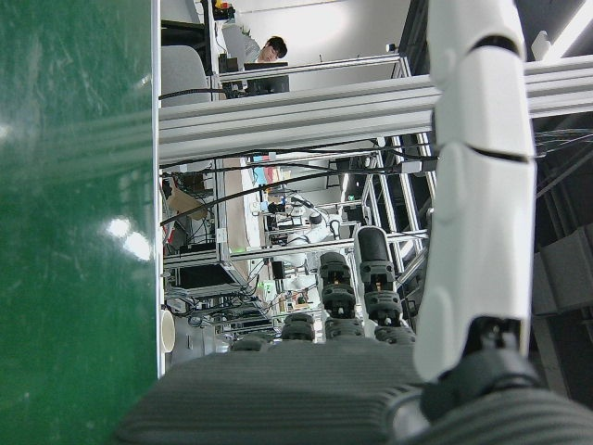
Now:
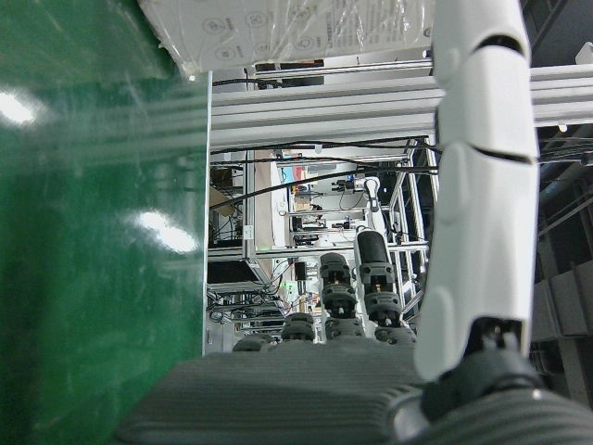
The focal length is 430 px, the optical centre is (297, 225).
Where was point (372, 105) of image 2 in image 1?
[319, 112]
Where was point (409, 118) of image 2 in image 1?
[354, 123]
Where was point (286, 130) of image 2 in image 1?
[237, 140]
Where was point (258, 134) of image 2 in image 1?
[210, 146]
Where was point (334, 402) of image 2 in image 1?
on the gripper
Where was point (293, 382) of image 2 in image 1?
on the gripper
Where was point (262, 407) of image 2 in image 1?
on the gripper
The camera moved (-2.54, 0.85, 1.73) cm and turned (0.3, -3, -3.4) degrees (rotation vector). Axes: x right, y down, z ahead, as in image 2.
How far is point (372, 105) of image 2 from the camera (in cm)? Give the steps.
In image 1: (319, 112)
Lens distortion: small
Corrected for the turn = (319, 112) rotated by (-0.3, 3, 3.4) degrees = (348, 116)
Shift in x = 348 - 372 = -24 px
Pixels from centre = 348 - 297 = 51 px
Depth = (focal length · move right - pixels from centre · move ahead) / shift = (430 · (-2.54) - 51 · 1.73) / (-24) = (-1092.2 - 88.23) / (-24) = -1180.43 / (-24) = 49.2 cm
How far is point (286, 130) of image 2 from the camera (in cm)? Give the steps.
In image 1: (237, 140)
Lens distortion: small
Corrected for the turn = (237, 140) rotated by (-0.3, 3, 3.4) degrees = (265, 140)
Shift in x = 265 - 286 = -21 px
Pixels from centre = 265 - 297 = -32 px
Depth = (focal length · move right - pixels from centre · move ahead) / shift = (430 · (-2.54) - (-32) · 1.73) / (-21) = (-1092.2 - (-55.36)) / (-21) = -1036.84 / (-21) = 49.4 cm
